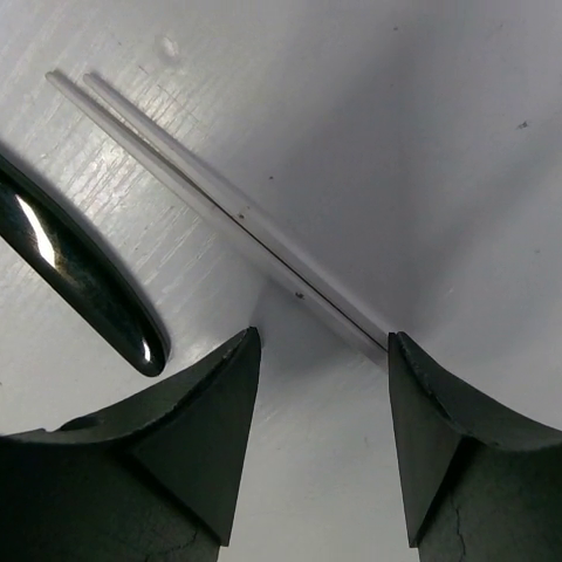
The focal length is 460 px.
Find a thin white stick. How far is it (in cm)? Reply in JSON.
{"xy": [192, 196], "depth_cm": 12.9}
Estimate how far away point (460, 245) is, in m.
0.14
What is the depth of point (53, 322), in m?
0.14
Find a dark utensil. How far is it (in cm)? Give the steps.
Position in the image: (28, 219)
Edges: (40, 274), (84, 230)
Span in pixels = √((84 − 40)² + (274 − 230)²) = 62 px
Actual span ≈ 1.8 cm
Depth = focal length × actual span / span in pixels = 460 × 1.8 / 62 = 13.4 cm
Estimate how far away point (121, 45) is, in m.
0.11
